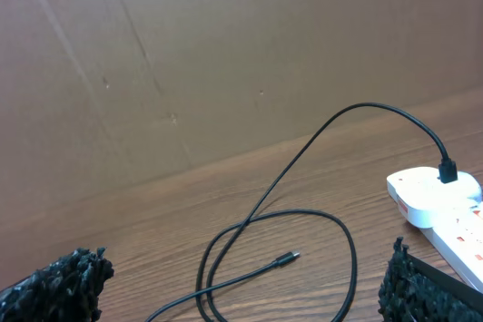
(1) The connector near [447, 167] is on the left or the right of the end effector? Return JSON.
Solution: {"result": "right"}
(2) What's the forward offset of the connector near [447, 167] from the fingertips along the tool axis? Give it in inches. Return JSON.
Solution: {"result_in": 7.0}
